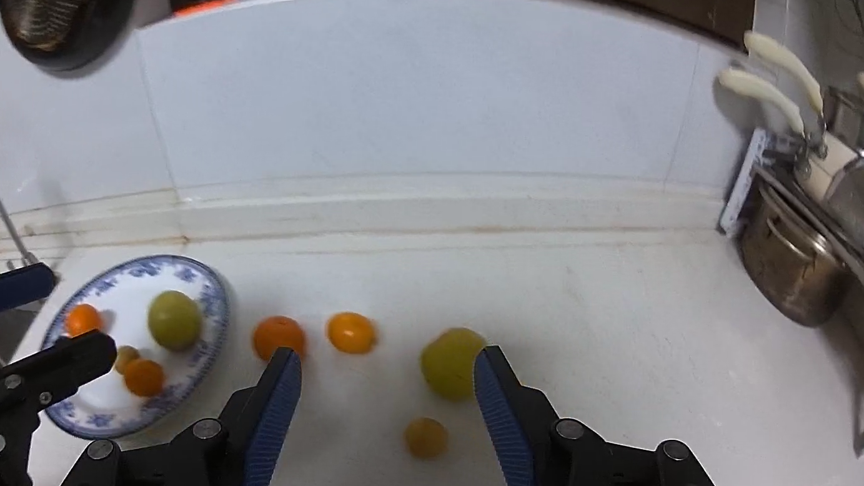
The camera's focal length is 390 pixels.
To push the mandarin at column 351, row 332 toward the green fruit at column 173, row 320, which side of the mandarin at column 351, row 332 does my hand go on, right or left, from the camera's view? -> Right
A hand sweeping in sideways from the right side of the frame would come level with which one first, the mandarin at column 351, row 332 or the green fruit at column 173, row 320? -> The mandarin
